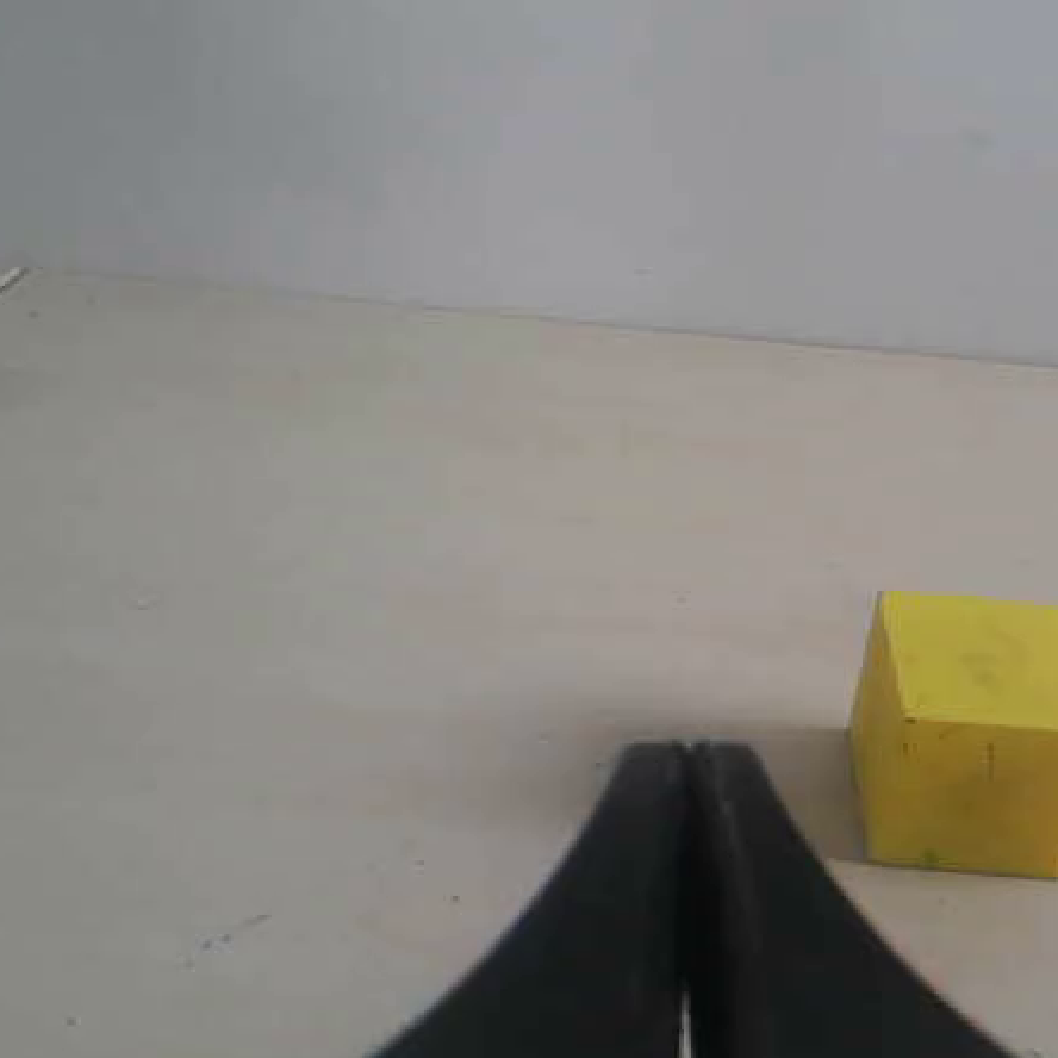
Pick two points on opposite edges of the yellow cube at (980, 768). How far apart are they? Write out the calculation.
Physical size ≈ 8.4 cm
Opposite edges: (969, 874), (998, 601)
Apparent size = √((998 - 969)² + (874 - 601)²) = 275 px
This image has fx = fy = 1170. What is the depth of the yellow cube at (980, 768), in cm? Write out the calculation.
Distance = focal length · physical size / apparent size = 1170 · 8.4 / 275 = 35.7 cm
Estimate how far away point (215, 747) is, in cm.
37.4
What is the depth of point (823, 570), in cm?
47.7
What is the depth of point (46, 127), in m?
0.62
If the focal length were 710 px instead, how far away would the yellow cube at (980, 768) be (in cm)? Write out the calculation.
Distance = focal length · physical size / apparent size = 710 · 8.4 / 275 = 21.7 cm
